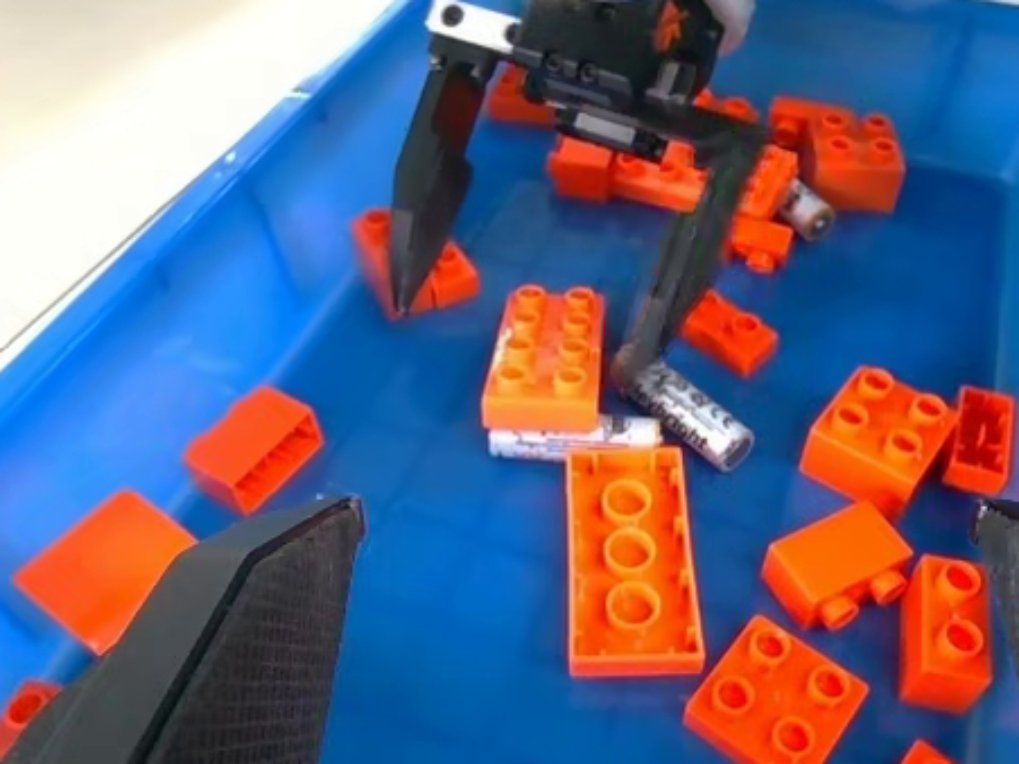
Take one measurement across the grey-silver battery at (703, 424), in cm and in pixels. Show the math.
Real span ≈ 3.6 cm
Edges: (640, 374), (744, 457)
Apparent span = √((744 - 640)² + (457 - 374)²) = 133 px
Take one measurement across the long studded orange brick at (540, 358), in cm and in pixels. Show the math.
Real span ≈ 2.8 cm
Edges: (493, 356), (599, 361)
Apparent span = √((599 - 493)² + (361 - 356)²) = 106 px
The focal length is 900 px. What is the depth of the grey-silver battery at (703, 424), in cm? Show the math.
Depth = focal length · real span / apparent span = 900 · 3.6 / 133 = 24.4 cm
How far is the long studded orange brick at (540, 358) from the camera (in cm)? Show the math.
Depth = focal length · real span / apparent span = 900 · 2.8 / 106 = 23.8 cm
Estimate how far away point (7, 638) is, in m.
0.185
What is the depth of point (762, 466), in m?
0.237
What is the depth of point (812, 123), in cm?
30.9
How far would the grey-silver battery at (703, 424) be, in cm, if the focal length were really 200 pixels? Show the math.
Depth = focal length · real span / apparent span = 200 · 3.6 / 133 = 5.4 cm
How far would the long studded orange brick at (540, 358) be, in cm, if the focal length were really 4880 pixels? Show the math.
Depth = focal length · real span / apparent span = 4880 · 2.8 / 106 = 128.9 cm
